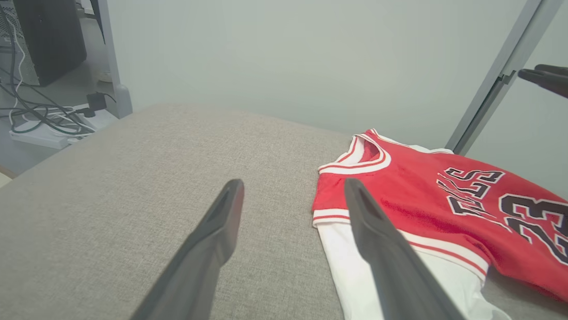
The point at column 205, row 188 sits 25.9 cm from the camera.
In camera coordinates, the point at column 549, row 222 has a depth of 25.1 cm.
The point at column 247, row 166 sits 29.8 cm from the camera.
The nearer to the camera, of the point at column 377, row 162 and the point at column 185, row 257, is the point at column 185, row 257.
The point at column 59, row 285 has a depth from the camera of 17.0 cm.
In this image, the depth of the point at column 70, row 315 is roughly 15.6 cm.
